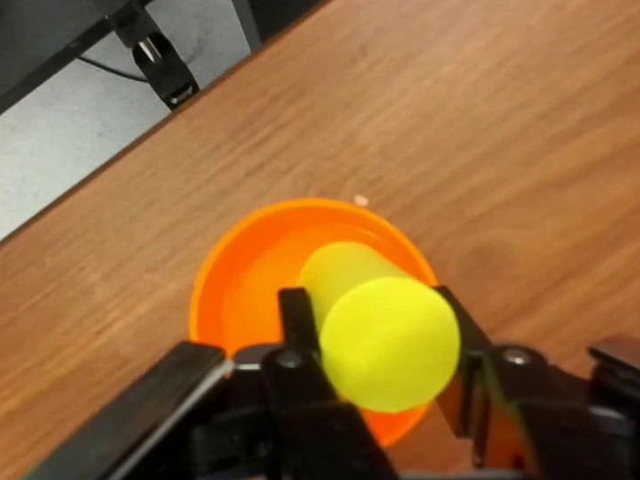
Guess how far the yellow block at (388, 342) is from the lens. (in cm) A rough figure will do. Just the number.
14
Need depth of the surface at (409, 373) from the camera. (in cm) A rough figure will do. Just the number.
14
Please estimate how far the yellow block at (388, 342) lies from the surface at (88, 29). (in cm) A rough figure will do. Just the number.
26
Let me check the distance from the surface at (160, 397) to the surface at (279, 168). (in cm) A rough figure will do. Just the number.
16
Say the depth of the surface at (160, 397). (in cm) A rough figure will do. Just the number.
11
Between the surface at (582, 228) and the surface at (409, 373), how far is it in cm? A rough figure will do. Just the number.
14
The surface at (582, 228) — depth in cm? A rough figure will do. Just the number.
25
